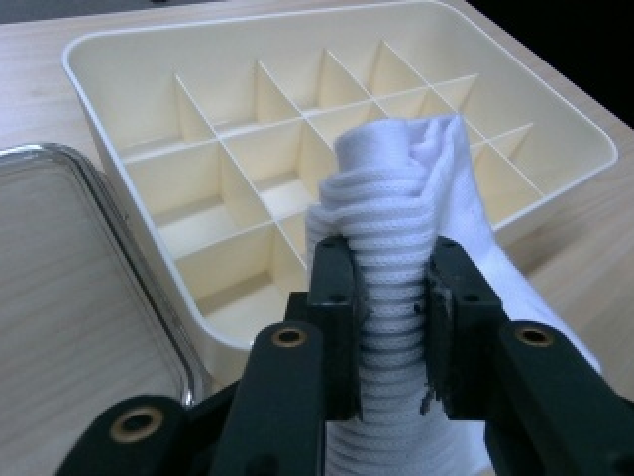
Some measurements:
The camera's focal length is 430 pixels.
> the camera and the spot at pixel x=163, y=336 less than 50 cm apart?
yes
> depth from camera for the spot at pixel x=48, y=455
(in cm)
It's roughly 18.9 cm from the lens.
> Is the spot at pixel x=143, y=447 less than 4 cm away from where the picture was taken?
no
> How far is the spot at pixel x=111, y=86 from me, looking through this camera? (in cm)
Approximately 25.7 cm.
> Work out how far the spot at pixel x=407, y=276 is from the camera's viewpoint. (in cm)
The spot at pixel x=407, y=276 sits about 9.1 cm away.
> Does the spot at pixel x=10, y=238 or the spot at pixel x=569, y=145 sit farther from the camera?
The spot at pixel x=569, y=145 is the farther one.
> Work out how far the spot at pixel x=111, y=86 is from the spot at pixel x=10, y=238. (in cm)
approx 10.0 cm
